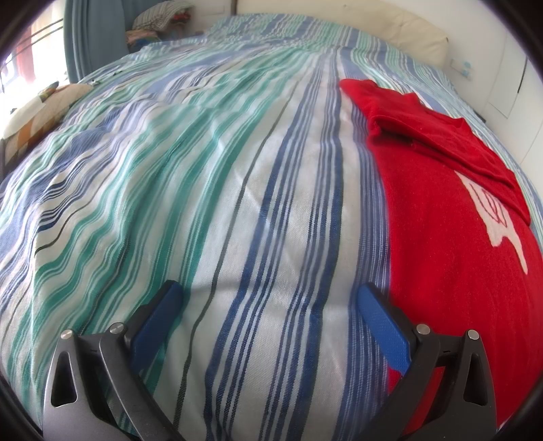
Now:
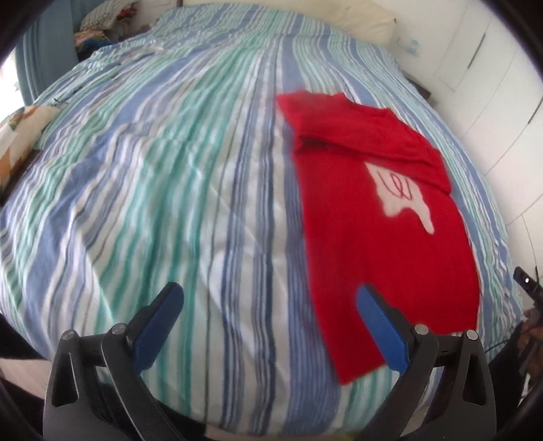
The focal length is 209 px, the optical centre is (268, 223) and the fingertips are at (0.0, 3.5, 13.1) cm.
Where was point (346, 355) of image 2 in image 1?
out of view
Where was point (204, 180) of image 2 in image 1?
[226, 156]
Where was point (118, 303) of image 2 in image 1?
[45, 315]
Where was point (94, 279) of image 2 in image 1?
[33, 270]
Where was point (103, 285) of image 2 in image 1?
[39, 284]
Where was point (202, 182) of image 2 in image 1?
[222, 159]
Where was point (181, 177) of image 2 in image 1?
[191, 149]
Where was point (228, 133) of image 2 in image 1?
[276, 105]
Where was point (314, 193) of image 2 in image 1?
[403, 192]
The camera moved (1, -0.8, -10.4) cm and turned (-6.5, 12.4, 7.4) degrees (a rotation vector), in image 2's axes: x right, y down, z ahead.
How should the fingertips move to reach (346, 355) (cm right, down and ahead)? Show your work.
Match in image 1: out of view, so can't triangulate
Estimated depth ≈ 15.3 cm
Right of the camera ≈ 7.2 cm
Down from the camera ≈ 12.0 cm
Offset = (right, down, depth) − fingertips = (7.2, 12.0, 15.3) − (0.0, 3.5, 13.1) = (7.2, 8.5, 2.2) cm
Between the fingers? no
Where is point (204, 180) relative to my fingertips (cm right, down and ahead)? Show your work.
Match in image 1: (226, 156)
Lens distortion: small
With the camera's turn undone = (226, 156) rotated by (6.5, -12.4, -7.4) degrees = (162, 132)
Shift in y = 132 − 180 = -48 px
Pixels from centre = 132 − 223 = -91 px
Depth = (focal length × move down − pixels from centre × move ahead) / shift = (209 × (-0.8) − (-91) × (-10.4)) / (-48) = (-167.2 − 946.4) / (-48) = -1113.6 / (-48) = 23.2 cm
Right of the camera ≈ -7.4 cm
Down from the camera ≈ -5.1 cm
Offset = (right, down, depth) − fingertips = (-7.4, -5.1, 23.2) − (0.0, 3.5, 13.1) = (-7.4, -8.6, 10.1) cm
Between the fingers? no
